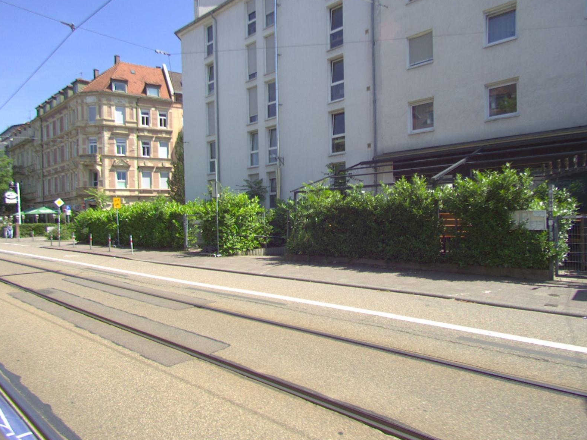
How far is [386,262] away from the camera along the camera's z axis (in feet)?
36.5

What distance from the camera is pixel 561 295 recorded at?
7343 millimetres

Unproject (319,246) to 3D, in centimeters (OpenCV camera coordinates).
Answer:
(87, 89, 1268)

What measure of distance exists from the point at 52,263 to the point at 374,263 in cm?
1233

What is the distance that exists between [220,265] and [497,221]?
918 centimetres

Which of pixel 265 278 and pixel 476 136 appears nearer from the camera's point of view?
pixel 265 278

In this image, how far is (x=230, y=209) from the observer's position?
641 inches

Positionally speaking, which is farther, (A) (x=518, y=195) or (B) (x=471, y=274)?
(B) (x=471, y=274)

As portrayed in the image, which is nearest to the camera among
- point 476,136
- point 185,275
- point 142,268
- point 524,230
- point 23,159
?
point 524,230

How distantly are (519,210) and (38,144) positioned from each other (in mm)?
60513

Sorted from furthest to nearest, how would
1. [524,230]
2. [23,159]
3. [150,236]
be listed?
[23,159] → [150,236] → [524,230]

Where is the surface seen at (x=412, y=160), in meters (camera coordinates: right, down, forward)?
(5.05, -2.47, 15.86)

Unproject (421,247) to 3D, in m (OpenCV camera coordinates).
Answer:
(3.51, 0.72, 10.28)

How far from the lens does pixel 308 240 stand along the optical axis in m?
13.4

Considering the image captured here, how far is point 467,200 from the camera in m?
9.63

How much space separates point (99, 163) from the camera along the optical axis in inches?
1620

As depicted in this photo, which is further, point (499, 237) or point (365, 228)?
point (365, 228)

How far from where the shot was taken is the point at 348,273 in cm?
1069

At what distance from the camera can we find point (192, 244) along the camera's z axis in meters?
18.4

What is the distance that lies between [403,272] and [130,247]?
42.8 ft

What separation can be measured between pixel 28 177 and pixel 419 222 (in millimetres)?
61657

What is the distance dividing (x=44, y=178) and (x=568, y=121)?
57.1 m

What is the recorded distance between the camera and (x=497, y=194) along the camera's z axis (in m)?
9.00
